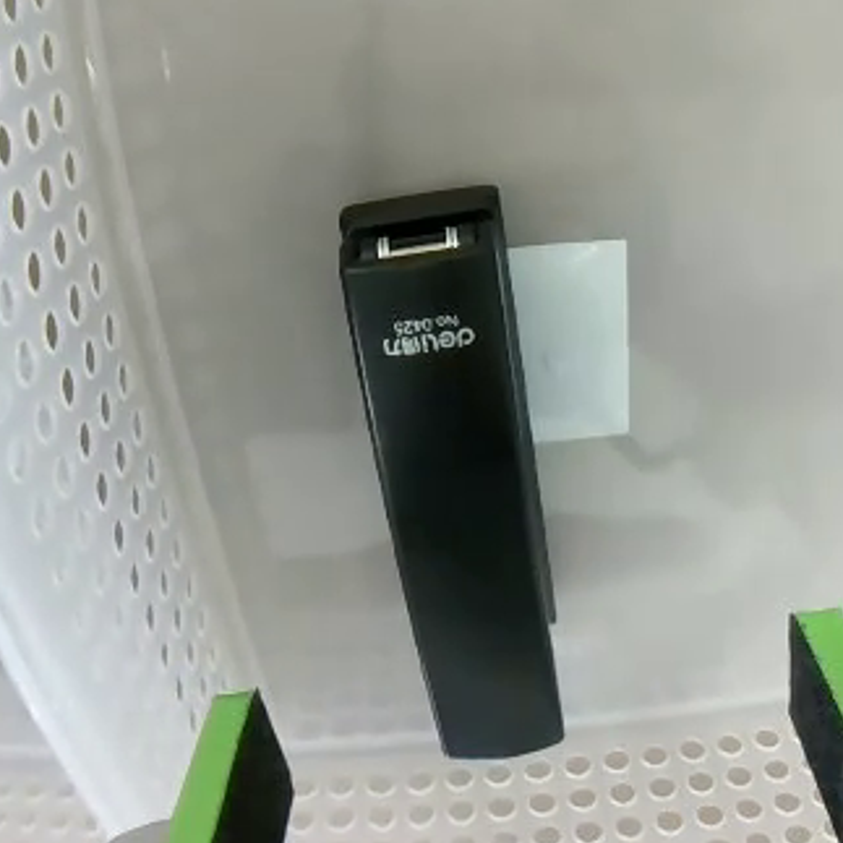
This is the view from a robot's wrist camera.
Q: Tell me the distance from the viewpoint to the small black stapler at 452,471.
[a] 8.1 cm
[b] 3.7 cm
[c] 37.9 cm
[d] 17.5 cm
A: d
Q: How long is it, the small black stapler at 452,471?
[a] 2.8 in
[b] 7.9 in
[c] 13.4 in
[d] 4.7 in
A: d
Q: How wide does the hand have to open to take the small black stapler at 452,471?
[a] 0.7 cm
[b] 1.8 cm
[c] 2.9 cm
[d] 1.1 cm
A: c
